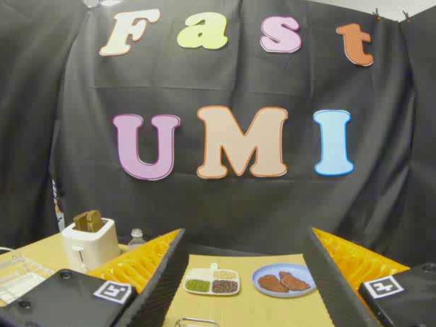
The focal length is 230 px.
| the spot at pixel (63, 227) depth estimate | 0.970 meters |
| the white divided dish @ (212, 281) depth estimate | 0.625 meters |
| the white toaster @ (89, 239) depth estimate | 0.554 meters |
